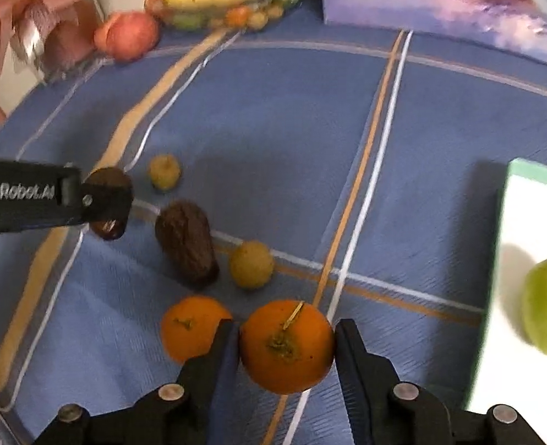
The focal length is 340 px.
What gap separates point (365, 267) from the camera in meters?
0.185

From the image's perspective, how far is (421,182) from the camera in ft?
0.673

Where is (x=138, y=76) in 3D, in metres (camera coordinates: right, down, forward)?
(-0.169, -0.185, 0.373)

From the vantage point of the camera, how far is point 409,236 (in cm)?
18.8

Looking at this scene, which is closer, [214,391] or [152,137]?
[214,391]

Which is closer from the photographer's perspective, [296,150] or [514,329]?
[514,329]

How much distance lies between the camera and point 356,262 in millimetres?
188

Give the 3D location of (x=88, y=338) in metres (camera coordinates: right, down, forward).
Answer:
(-0.127, 0.077, 0.196)

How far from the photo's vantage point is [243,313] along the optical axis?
185 millimetres

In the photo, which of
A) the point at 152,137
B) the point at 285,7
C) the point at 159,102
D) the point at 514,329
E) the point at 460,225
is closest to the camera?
the point at 514,329

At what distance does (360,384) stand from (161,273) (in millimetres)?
165

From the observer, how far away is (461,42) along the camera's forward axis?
11.39 inches

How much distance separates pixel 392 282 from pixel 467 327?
50mm

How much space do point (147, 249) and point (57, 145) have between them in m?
0.237

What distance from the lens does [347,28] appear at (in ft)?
1.096

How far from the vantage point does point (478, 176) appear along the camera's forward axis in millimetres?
197

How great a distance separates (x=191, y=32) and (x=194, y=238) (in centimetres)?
36.5

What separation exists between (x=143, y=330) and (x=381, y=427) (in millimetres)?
168

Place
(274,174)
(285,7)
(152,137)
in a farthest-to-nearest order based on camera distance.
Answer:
(285,7) > (152,137) > (274,174)

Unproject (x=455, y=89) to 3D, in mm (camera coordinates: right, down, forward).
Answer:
(154, -117, 244)

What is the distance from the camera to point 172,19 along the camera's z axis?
391mm

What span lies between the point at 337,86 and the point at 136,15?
0.324 metres

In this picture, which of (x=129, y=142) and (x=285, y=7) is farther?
(x=285, y=7)
